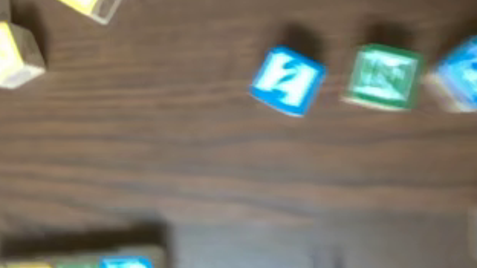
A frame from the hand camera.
If the robot picked up the green block seen at 384,83, would it need to carry it left or right to reach the blue block seen at 288,78? Answer: left
Is the green block seen at 384,83 too wide to fit in a gripper that opens to 1.6 cm? Answer: yep
Is the 7 cm finger gap too small to fit the blue block seen at 288,78? Answer: nope
